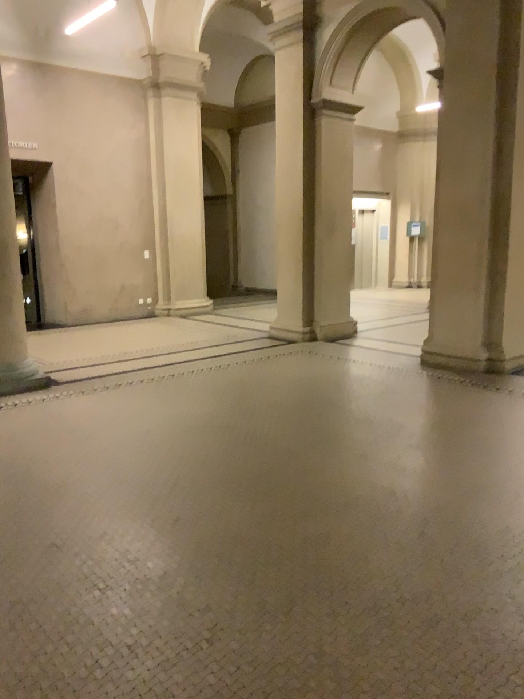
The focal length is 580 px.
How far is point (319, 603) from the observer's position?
228 centimetres

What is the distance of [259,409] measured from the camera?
4758 mm

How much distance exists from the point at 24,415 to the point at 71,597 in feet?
8.55

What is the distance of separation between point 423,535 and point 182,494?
1.31 metres

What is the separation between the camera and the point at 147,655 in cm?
202

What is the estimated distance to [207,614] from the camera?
7.31ft

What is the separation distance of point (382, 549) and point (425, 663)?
2.31 ft

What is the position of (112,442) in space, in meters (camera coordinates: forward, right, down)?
(4.05, -1.04, 0.70)

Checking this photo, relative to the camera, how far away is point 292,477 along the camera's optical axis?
345 centimetres

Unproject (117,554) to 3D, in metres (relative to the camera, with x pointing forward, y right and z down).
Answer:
(2.63, -0.65, 0.96)

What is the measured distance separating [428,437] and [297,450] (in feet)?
3.11

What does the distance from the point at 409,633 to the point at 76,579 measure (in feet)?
4.46

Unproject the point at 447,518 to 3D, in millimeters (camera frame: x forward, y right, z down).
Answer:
(2916, 937, 887)

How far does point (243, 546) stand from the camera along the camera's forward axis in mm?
2699

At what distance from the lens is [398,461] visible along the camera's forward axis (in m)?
3.65

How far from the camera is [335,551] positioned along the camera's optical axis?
8.66 feet

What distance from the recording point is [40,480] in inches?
135
